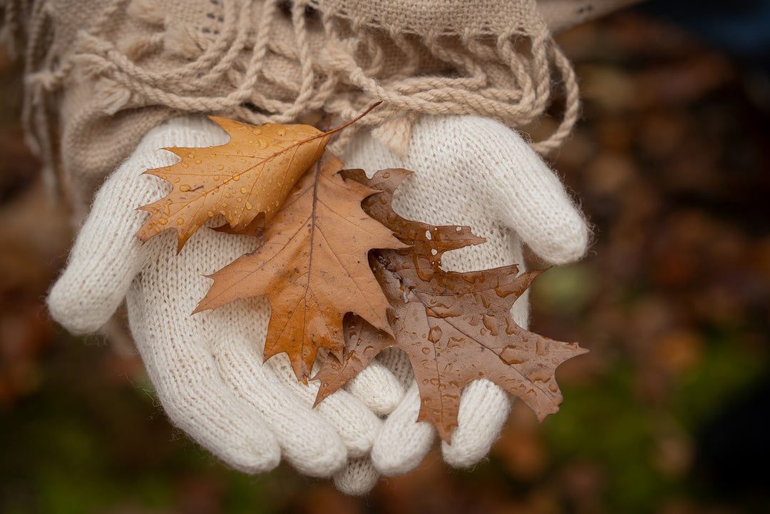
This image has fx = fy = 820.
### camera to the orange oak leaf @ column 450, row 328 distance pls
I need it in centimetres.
Roughly 37.5 centimetres

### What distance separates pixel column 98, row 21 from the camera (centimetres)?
Roughly 40.5 centimetres

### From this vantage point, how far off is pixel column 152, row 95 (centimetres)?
Roughly 39.5 centimetres

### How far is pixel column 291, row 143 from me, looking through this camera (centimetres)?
Roughly 37.3 centimetres

